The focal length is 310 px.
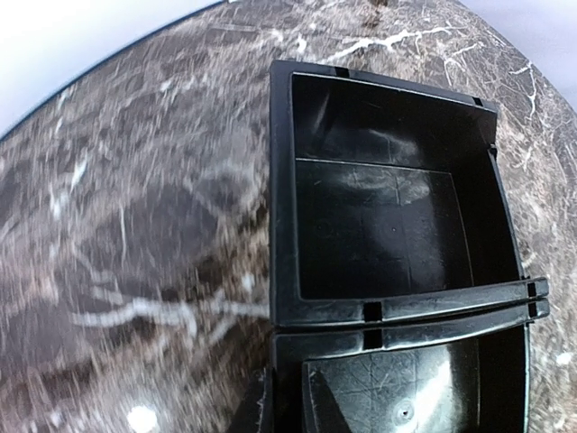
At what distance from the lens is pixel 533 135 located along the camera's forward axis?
0.27 metres

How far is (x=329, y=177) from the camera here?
0.18 meters

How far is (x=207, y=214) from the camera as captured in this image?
188mm

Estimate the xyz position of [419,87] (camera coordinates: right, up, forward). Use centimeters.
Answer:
(7.7, 7.3, 15.0)

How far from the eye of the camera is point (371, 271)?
0.16m

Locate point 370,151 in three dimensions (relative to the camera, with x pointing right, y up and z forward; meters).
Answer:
(0.056, 0.041, 0.183)

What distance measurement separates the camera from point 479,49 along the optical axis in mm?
316

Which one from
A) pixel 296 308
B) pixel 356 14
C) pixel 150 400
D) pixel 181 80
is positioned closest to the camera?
pixel 296 308

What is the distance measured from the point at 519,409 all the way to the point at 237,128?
9.85 inches

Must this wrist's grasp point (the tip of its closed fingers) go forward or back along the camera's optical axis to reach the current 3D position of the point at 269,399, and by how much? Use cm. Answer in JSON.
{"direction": "back", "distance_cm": 2.0}

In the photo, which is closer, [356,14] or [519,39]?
[356,14]

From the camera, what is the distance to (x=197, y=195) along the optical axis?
192mm

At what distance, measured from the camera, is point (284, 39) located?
10.08 inches

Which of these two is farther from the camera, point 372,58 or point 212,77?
point 372,58

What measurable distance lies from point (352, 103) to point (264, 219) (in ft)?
0.29

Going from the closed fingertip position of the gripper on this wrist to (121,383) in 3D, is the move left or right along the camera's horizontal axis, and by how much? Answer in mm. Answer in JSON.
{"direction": "left", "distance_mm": 95}

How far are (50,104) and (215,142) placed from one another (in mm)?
160

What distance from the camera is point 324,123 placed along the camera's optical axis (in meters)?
0.16

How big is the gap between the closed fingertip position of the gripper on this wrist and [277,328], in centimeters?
1.9

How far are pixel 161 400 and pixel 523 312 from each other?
0.19 m

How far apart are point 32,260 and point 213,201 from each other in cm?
13.4

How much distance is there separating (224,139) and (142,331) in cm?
13.6

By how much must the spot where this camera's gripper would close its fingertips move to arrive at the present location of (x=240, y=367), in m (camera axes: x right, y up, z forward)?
(-0.025, -0.030, 0.067)

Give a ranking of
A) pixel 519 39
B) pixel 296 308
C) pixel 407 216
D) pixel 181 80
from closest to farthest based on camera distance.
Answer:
pixel 296 308 → pixel 407 216 → pixel 181 80 → pixel 519 39

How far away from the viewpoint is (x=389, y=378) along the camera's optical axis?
0.455 feet

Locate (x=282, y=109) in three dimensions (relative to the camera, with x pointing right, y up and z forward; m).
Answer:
(0.001, 0.046, 0.128)

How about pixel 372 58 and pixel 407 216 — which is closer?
pixel 407 216
